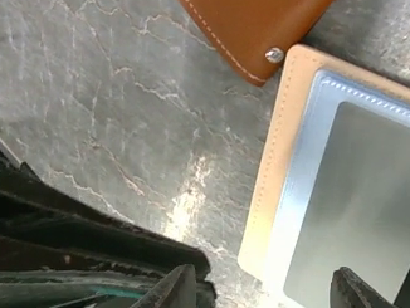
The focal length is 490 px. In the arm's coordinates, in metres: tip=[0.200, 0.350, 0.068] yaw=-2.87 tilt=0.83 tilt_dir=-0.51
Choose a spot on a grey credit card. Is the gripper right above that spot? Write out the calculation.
Grey credit card: pixel (377, 199)
Going straight down, the gripper lands at: (339, 232)
Error right in the image: about 0.015 m
Error up in the image: about 0.016 m
Image right, in the arm's axes = (cos(yaw), sin(yaw)) = (cos(-2.87), sin(-2.87)) = (-0.963, -0.268)
Image up, in the arm's axes = (-sin(yaw), cos(yaw)) = (0.268, -0.963)
Move = error right * image right + error up * image up = 0.015 * (-0.963, -0.268) + 0.016 * (0.268, -0.963) = (-0.010, -0.019) m
Target = tip + move = (0.200, 0.350) + (-0.010, -0.019) = (0.190, 0.331) m
Length of the move = sqrt((-0.010)^2 + (-0.019)^2) = 0.021 m
Lined up (within 0.02 m)? 0.021 >= 0.02, so no
